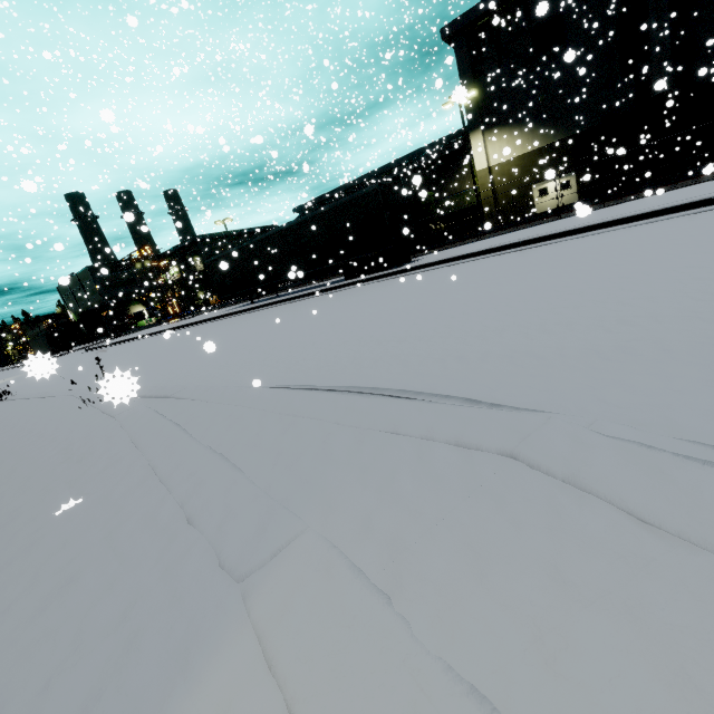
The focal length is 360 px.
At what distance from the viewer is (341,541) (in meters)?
1.29

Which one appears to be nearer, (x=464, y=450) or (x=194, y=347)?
(x=464, y=450)

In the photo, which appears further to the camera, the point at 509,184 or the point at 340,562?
the point at 509,184

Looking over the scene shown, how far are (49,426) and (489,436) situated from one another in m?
5.77

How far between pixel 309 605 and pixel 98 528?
4.87ft

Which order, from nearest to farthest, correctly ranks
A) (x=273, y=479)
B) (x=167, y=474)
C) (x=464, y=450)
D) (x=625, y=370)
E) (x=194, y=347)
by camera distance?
(x=464, y=450) → (x=273, y=479) → (x=167, y=474) → (x=625, y=370) → (x=194, y=347)

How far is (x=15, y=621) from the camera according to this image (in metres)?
1.38

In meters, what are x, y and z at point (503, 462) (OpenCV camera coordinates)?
(0.60, 0.43, 1.45)

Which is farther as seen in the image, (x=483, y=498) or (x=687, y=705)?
(x=483, y=498)

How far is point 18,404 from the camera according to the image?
837 centimetres

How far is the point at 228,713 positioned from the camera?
0.88m

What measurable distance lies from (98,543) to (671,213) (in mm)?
12043

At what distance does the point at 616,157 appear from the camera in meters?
25.8

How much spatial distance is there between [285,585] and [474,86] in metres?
36.8

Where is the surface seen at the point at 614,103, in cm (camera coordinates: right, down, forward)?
(1784, -1761, 2477)

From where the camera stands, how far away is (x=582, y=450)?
134 centimetres

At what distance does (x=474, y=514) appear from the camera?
1243mm

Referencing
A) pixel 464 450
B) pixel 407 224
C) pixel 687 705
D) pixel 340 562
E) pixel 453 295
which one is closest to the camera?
pixel 687 705

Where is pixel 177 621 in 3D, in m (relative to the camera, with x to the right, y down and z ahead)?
(-0.58, 0.86, 1.16)

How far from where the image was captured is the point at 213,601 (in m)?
1.20

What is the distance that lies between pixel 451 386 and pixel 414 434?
1.25 m

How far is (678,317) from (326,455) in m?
3.15

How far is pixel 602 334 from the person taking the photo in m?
3.08
